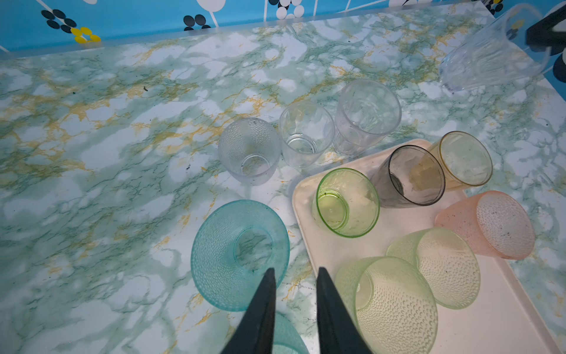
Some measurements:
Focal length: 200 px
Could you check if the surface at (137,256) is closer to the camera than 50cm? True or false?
True

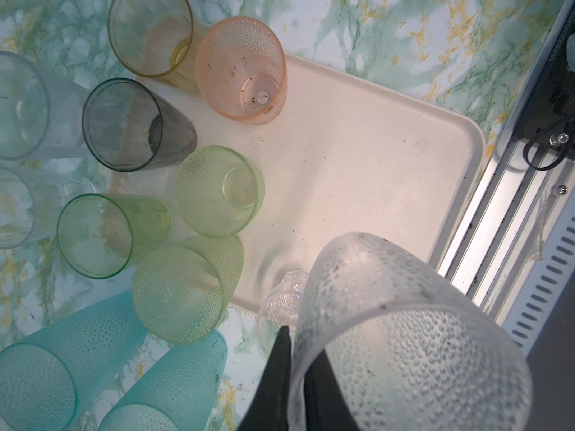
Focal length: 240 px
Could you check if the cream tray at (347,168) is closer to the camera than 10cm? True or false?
False

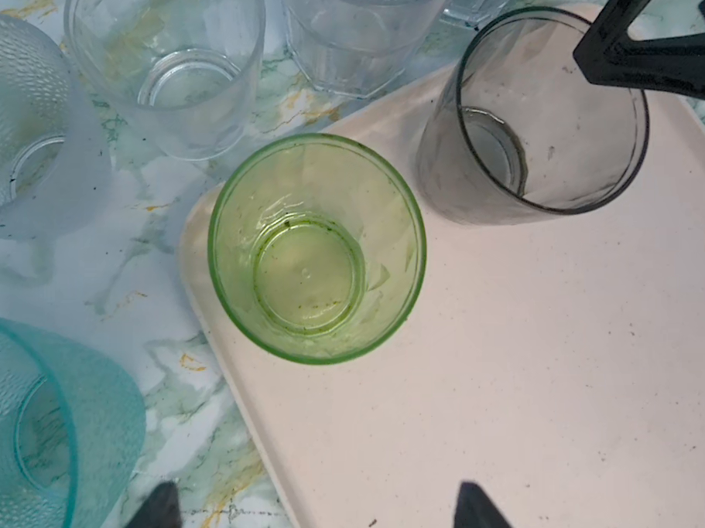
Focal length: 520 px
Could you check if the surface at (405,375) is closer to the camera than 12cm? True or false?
False

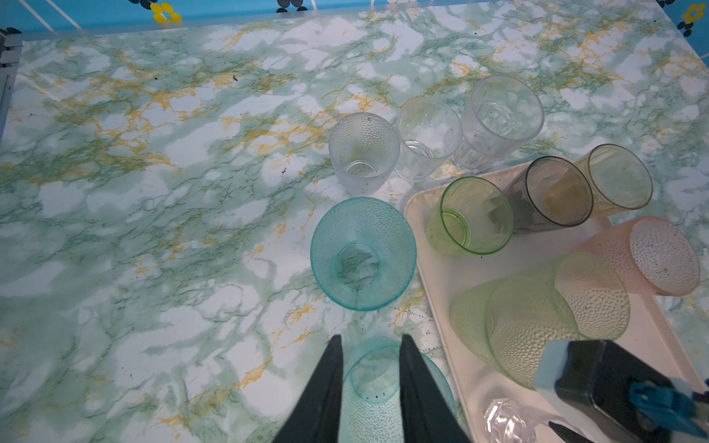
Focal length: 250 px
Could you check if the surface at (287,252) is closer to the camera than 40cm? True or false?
True

